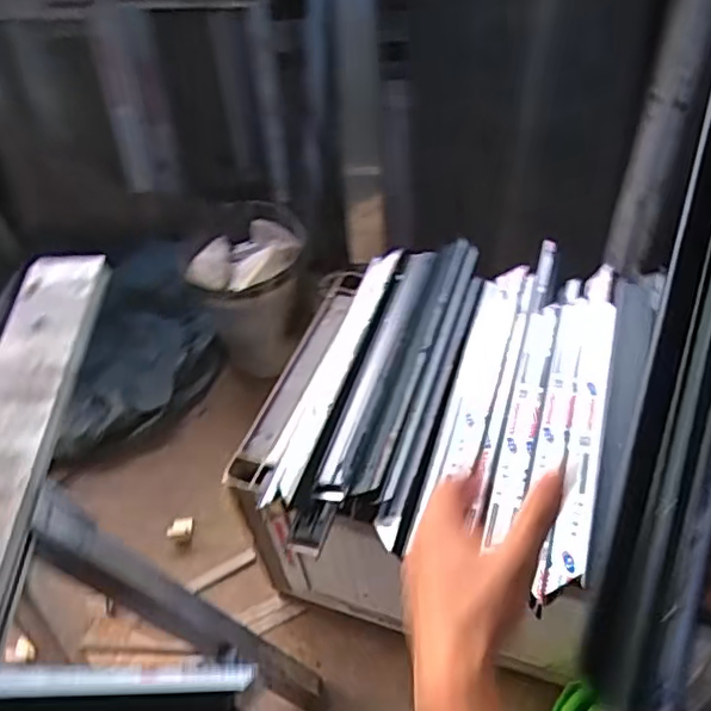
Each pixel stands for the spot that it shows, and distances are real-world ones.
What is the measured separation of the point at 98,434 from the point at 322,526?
866mm

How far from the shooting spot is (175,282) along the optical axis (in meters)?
1.693

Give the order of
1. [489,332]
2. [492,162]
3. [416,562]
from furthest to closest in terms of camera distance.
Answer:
1. [492,162]
2. [489,332]
3. [416,562]

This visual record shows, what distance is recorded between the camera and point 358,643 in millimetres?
1375

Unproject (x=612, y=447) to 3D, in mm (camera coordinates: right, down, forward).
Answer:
(385, 139, 1006)

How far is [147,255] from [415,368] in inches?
32.31

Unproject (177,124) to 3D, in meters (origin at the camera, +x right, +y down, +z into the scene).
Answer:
(-0.453, -0.590, 1.806)

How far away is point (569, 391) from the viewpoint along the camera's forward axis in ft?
3.575

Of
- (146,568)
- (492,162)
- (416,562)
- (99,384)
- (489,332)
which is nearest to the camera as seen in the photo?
(416,562)

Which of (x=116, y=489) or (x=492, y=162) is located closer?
(x=116, y=489)

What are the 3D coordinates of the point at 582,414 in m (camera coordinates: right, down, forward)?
(0.354, 0.092, 1.049)

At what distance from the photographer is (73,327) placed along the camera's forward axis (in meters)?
0.926

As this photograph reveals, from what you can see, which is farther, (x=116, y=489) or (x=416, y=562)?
(x=116, y=489)

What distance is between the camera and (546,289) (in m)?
1.258

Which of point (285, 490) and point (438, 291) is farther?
point (438, 291)

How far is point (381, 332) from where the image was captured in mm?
1198

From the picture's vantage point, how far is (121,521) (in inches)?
60.92

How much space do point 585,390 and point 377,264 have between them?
467 millimetres

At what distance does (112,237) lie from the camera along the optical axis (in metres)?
2.020

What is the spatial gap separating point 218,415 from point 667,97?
1.265 m

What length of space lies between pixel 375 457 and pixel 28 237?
55.51 inches

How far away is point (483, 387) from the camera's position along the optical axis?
1141 mm

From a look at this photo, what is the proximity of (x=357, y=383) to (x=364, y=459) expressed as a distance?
0.138 m
